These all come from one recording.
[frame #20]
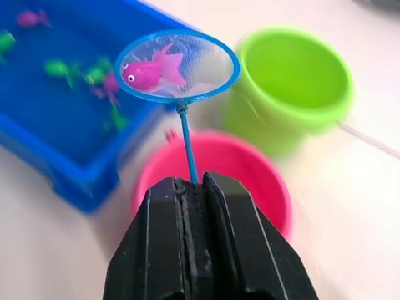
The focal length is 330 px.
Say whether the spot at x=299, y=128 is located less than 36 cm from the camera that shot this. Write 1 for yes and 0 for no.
1
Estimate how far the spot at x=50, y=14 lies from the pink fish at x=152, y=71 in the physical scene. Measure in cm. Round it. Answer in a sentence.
They're about 24 cm apart.
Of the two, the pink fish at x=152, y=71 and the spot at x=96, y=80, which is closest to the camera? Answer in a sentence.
The closer one is the pink fish at x=152, y=71.
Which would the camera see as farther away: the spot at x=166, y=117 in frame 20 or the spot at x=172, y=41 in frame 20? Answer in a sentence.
The spot at x=166, y=117 in frame 20 is the more distant one.
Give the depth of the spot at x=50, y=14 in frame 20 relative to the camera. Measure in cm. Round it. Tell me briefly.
Roughly 36 cm.
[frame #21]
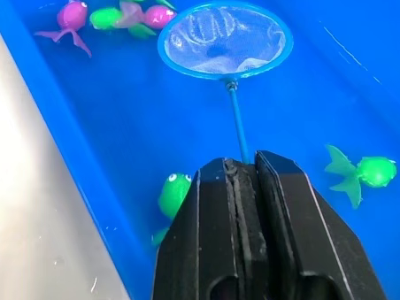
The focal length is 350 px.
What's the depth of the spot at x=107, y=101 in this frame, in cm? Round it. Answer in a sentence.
It's 21 cm away.
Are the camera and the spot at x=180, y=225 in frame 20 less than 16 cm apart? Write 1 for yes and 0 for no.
1
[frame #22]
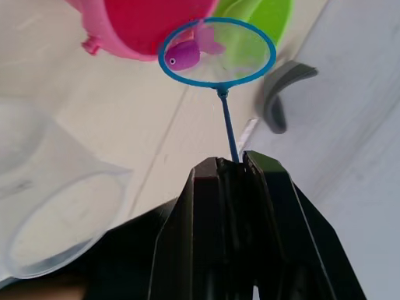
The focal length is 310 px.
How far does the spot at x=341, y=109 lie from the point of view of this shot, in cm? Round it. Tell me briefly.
68 cm from the camera.
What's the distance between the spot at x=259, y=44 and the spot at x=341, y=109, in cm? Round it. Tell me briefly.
Looks like 55 cm.
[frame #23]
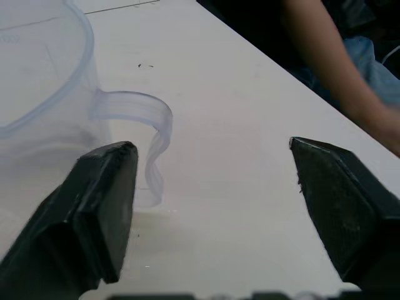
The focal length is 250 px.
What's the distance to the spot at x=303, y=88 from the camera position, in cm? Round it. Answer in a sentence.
Its depth is about 25 cm.
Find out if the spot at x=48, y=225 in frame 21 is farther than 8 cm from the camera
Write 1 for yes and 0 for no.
1
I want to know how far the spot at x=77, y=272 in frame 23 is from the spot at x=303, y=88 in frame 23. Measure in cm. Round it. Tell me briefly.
About 25 cm.
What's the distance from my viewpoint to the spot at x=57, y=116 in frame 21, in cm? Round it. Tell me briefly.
15 cm from the camera.
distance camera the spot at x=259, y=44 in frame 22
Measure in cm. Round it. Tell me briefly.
About 21 cm.
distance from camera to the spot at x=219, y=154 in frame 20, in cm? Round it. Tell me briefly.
27 cm, roughly.
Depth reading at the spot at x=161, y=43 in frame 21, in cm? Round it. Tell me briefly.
Around 19 cm.
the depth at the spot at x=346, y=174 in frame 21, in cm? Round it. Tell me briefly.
19 cm.
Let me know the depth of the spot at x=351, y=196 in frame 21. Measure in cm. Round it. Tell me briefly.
Maybe 19 cm.
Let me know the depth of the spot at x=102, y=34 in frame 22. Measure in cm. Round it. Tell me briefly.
Looks like 18 cm.
